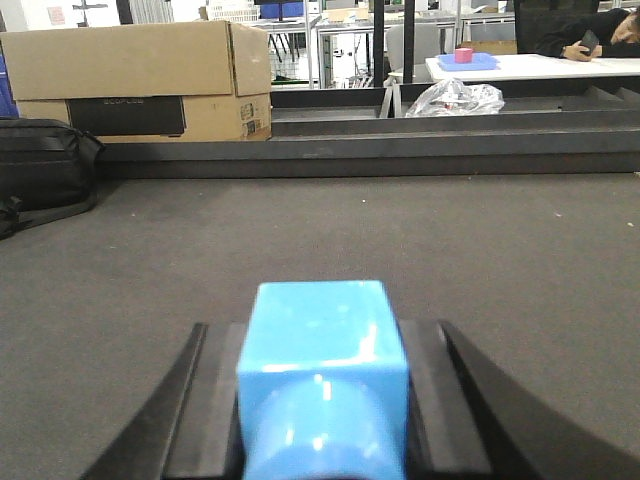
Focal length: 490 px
Q: does the camera sit more than 200 millimeters from the light blue block seen at column 320, row 321
A: No.
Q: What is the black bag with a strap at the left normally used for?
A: Carrying belongings
Q: Along the viewing direction, how far away is point column 213, row 396 (millimetres)?
A: About 88 millimeters.
Q: Point column 57, row 238 and point column 296, row 315: which is further from the camera?
A: Looks like point column 57, row 238.
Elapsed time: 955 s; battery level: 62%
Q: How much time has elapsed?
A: 955 s
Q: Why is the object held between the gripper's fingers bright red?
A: It isn't red; the object between the fingers is light blue.
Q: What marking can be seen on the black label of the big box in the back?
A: It has small, pale lettering printed on it.
